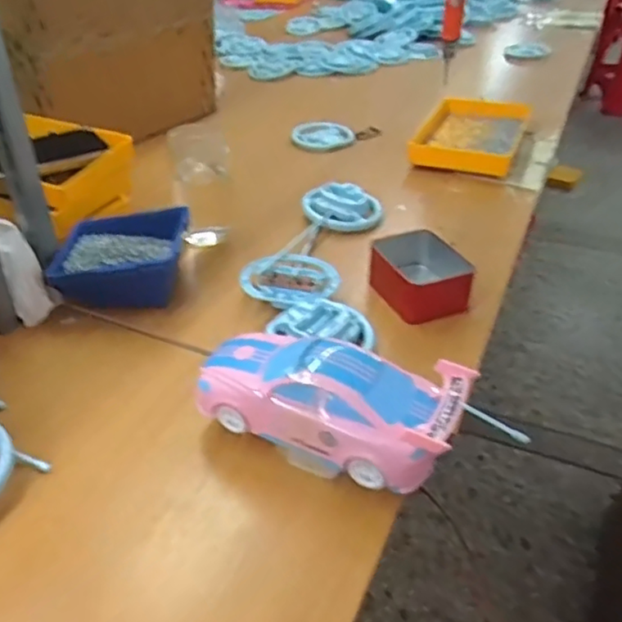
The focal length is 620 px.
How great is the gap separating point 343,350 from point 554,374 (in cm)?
124.7

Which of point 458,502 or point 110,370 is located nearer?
point 110,370

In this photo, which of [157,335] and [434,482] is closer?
[157,335]

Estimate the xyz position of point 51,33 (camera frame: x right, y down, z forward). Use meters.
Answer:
(-0.360, -0.384, 0.813)

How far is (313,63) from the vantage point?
1.261 metres

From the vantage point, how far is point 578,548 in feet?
4.143

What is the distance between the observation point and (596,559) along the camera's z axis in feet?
3.926

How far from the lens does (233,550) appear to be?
17.27 inches

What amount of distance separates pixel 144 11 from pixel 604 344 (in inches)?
52.05

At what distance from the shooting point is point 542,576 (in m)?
1.210

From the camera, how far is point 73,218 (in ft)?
2.335

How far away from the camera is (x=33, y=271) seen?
619 mm

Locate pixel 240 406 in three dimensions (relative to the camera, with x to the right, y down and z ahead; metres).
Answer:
(-0.054, 0.072, 0.469)

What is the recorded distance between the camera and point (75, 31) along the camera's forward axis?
85.1cm

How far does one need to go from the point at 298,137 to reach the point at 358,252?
13.15 inches

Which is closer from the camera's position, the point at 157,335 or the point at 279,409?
the point at 279,409

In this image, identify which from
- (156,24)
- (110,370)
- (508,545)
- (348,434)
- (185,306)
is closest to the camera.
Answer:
(348,434)

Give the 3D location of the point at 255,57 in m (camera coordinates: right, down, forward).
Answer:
(-0.121, -0.556, 1.326)

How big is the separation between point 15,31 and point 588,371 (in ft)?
4.586

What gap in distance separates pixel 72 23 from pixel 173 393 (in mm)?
613

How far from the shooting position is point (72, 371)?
0.579 metres

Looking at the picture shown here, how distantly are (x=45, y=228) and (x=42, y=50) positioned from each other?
1.140ft

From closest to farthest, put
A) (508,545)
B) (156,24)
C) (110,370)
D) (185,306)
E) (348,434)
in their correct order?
1. (348,434)
2. (110,370)
3. (185,306)
4. (156,24)
5. (508,545)
